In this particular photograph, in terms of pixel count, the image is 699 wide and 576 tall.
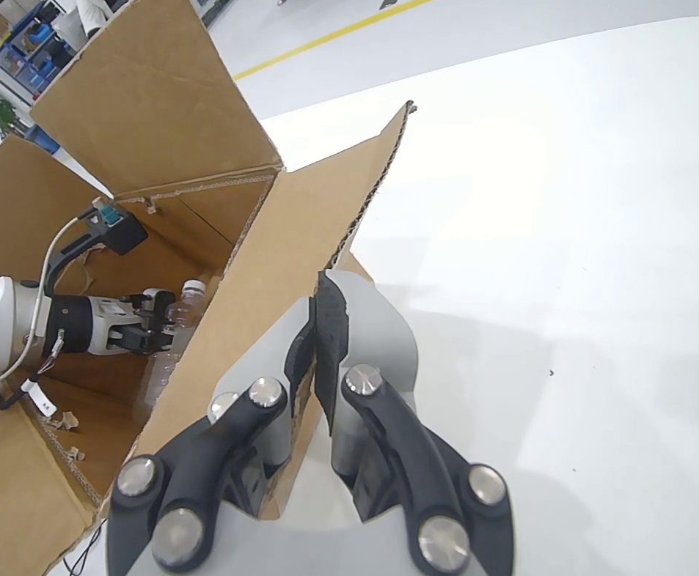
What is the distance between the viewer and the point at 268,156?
252 millimetres

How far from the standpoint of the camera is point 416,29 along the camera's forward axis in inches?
74.58

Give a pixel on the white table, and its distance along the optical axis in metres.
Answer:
(598, 218), 0.293 metres

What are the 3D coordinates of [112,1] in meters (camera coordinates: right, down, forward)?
(-3.064, -3.745, 4.195)

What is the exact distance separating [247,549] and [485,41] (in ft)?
6.496

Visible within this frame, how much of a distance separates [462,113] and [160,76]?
13.15 inches

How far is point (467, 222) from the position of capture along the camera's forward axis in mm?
348

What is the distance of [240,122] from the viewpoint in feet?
0.774

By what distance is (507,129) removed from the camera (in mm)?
384

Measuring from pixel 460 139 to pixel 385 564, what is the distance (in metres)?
0.429

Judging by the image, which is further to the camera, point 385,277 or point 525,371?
point 385,277

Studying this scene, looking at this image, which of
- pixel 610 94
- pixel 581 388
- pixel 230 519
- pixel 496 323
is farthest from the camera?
pixel 610 94

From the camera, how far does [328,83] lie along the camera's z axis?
203.2cm

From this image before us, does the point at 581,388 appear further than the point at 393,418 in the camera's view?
Yes

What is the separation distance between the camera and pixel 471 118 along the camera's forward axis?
41.8 cm

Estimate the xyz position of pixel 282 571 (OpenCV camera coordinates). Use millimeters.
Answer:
(-11, 45, 52)

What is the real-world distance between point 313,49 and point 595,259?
2.693 metres

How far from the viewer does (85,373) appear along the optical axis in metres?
0.391
